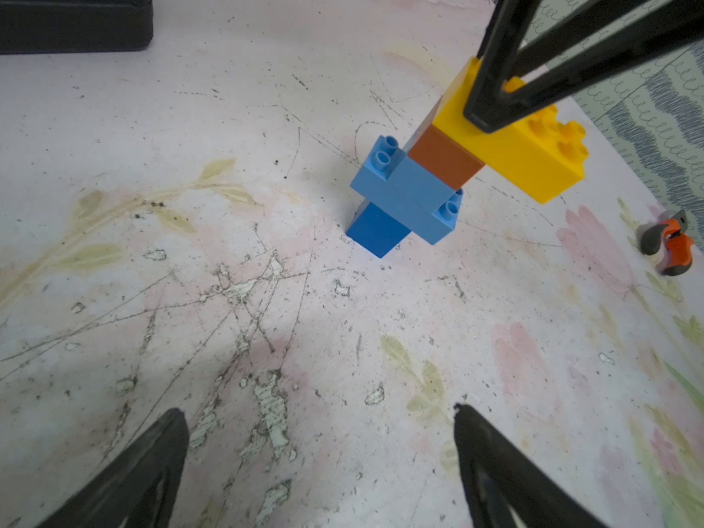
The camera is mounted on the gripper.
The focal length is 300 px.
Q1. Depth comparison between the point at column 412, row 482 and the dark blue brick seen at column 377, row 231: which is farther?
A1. The dark blue brick seen at column 377, row 231.

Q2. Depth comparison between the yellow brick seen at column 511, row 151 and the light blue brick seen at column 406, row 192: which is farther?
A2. The light blue brick.

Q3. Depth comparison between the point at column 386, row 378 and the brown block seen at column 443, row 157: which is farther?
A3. The point at column 386, row 378.

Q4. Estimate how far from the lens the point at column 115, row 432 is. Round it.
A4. 12 cm.

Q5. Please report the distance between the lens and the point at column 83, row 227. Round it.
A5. 14 cm.

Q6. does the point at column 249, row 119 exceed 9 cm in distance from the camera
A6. Yep.

